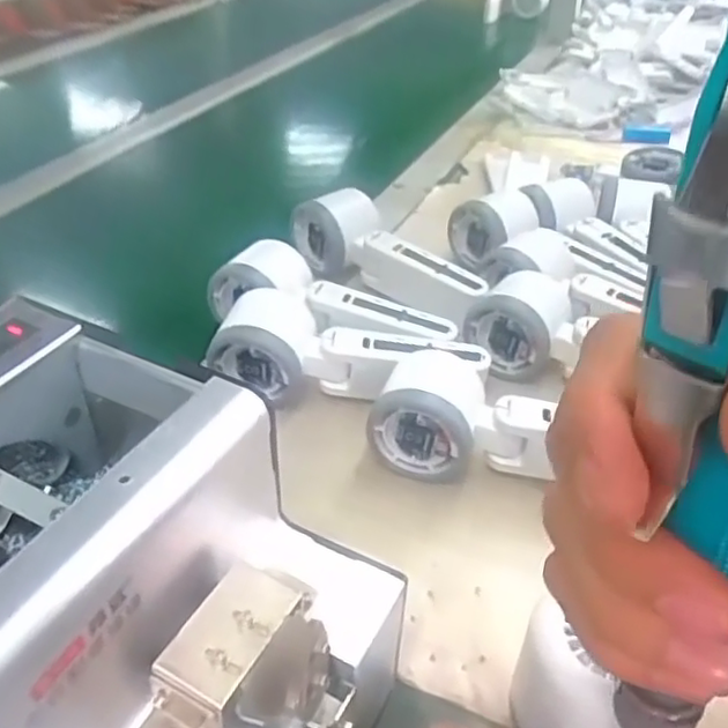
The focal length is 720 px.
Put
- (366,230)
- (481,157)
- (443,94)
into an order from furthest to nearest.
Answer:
(443,94)
(481,157)
(366,230)

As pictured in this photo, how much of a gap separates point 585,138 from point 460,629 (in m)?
0.626

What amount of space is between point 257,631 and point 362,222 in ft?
1.233

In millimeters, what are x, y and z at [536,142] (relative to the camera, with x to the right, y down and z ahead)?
(188, -240, 779)

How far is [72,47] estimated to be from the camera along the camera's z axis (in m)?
1.265

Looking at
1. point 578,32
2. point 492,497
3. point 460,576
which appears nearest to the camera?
point 460,576

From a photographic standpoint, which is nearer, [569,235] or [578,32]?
[569,235]

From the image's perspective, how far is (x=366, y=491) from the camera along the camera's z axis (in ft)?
1.319

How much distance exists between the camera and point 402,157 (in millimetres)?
1728

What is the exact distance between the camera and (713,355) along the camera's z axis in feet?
0.419

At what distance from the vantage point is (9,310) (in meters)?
0.271

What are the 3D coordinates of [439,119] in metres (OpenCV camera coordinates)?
(0.172, -0.556, 1.633)

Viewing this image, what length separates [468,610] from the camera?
343 mm

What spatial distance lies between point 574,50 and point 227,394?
0.898 metres

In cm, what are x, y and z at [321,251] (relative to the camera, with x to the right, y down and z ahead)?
(-3.3, -8.8, 55.9)

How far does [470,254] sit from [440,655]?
0.340 meters

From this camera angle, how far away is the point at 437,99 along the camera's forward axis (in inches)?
62.25

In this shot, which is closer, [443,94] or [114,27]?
[114,27]

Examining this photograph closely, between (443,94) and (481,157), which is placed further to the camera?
(443,94)

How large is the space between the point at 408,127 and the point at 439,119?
74 millimetres

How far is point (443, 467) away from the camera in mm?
400

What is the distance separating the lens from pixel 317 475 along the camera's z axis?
415 millimetres

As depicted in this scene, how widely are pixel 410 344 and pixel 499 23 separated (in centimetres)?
107.7
